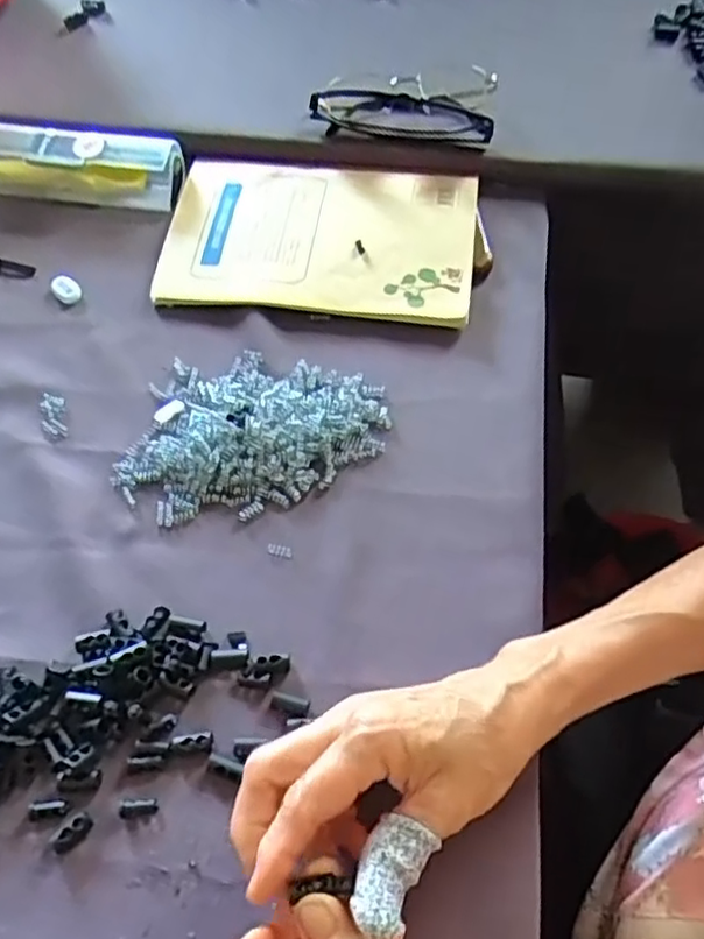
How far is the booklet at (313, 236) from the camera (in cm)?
50.2
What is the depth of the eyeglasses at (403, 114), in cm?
53.6
